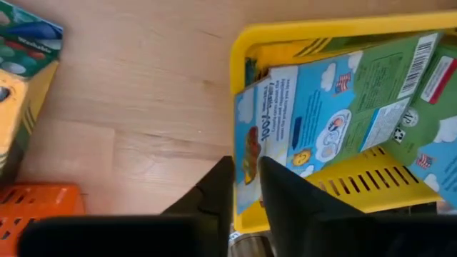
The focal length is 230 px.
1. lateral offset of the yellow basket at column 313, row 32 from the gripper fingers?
21 mm to the right.
